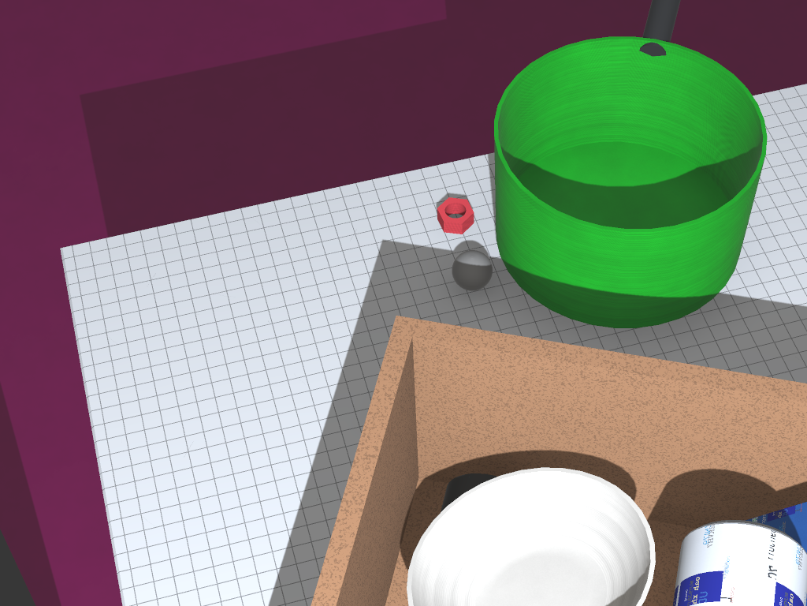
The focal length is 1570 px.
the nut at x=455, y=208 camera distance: 1.26 m
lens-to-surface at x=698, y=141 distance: 1.26 m
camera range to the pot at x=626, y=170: 1.28 m
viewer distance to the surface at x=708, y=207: 1.25 m
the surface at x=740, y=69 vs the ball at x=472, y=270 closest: the ball at x=472, y=270
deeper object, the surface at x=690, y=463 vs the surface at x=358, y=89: the surface at x=358, y=89
